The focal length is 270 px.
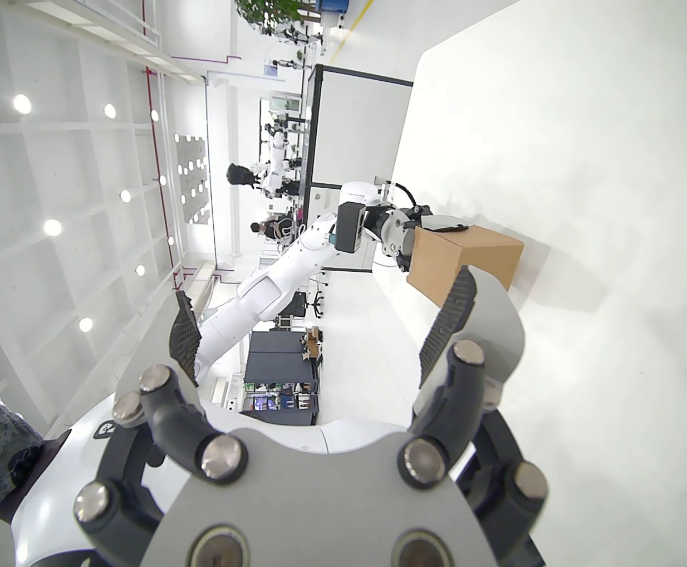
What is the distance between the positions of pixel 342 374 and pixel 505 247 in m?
3.442

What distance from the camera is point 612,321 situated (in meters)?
0.242

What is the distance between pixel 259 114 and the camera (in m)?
6.076

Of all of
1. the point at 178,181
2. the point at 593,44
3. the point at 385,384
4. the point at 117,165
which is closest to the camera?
the point at 593,44

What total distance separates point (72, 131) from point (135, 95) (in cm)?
189.0

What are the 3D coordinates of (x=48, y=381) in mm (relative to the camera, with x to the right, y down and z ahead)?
(-5107, 1731, 4096)

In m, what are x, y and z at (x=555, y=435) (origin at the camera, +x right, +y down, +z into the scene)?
(0.233, 0.167, 0.287)

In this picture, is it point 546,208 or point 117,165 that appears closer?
point 546,208

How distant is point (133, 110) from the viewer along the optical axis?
513.3 centimetres

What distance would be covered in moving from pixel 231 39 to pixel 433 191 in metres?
7.751

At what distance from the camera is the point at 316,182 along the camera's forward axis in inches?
37.42

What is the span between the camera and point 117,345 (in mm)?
5469

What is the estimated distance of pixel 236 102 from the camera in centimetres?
593.7

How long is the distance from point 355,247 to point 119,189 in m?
6.876

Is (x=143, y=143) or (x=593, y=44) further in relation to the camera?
(x=143, y=143)

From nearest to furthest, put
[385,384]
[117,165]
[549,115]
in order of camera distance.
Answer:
[549,115] < [385,384] < [117,165]

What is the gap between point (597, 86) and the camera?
0.245 m

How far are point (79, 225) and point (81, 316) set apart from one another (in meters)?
1.693

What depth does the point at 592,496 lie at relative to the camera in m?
0.241

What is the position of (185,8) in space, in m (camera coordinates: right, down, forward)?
(-3.508, -6.128, 5.036)

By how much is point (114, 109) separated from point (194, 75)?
6.281 feet

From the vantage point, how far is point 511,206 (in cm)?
36.2

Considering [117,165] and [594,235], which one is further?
[117,165]
